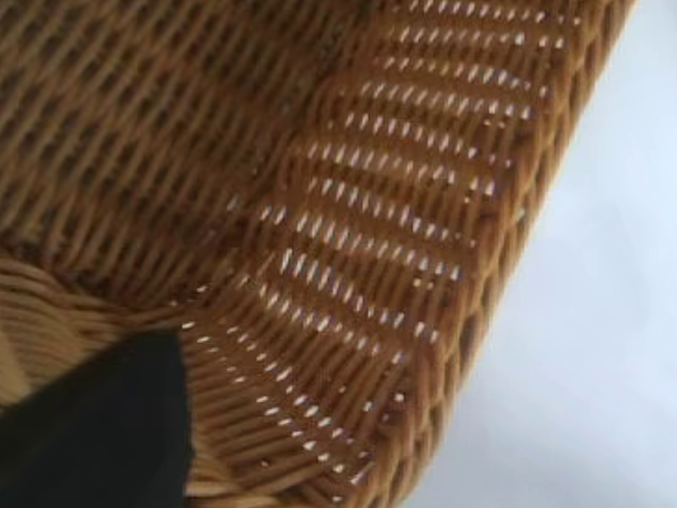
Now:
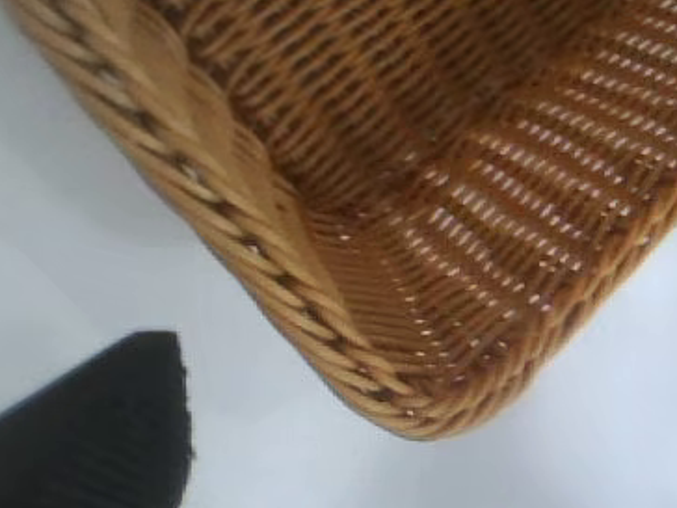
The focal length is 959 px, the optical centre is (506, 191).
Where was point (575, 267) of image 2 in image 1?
[453, 274]
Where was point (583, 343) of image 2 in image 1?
[512, 303]
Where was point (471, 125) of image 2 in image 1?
[292, 139]
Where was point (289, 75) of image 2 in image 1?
[39, 173]
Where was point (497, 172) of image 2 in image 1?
[338, 185]
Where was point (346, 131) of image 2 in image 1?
[140, 208]
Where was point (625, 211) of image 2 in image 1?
[490, 188]
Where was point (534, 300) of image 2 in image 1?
[420, 331]
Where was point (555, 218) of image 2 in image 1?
[416, 222]
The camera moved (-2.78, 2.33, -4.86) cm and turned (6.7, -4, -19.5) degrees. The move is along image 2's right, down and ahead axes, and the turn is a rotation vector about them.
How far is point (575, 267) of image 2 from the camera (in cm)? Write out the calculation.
In image 1: (453, 274)
Lens distortion: small
Corrected for the turn = (453, 274) rotated by (-6.7, 4, 19.5) degrees = (474, 375)
Disparity in y = 375 − 267 = 108 px
Pixels from centre = 375 − 191 = 184 px
Depth = (focal length × move down − pixels from centre × move ahead) / disparity = (959 × 2.33 − 184 × (-4.86)) / 108 = (2234.47 − (-894.24)) / 108 = 3128.71 / 108 = 29.0 cm
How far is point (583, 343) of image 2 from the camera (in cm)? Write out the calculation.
In image 1: (512, 303)
Lens distortion: small
Corrected for the turn = (512, 303) rotated by (-6.7, 4, 19.5) degrees = (521, 424)
Disparity in y = 424 − 343 = 81 px
Pixels from centre = 424 − 191 = 233 px
Depth = (focal length × move down − pixels from centre × move ahead) / disparity = (959 × 2.33 − 233 × (-4.86)) / 81 = (2234.47 − (-1132.38)) / 81 = 3366.85 / 81 = 41.6 cm
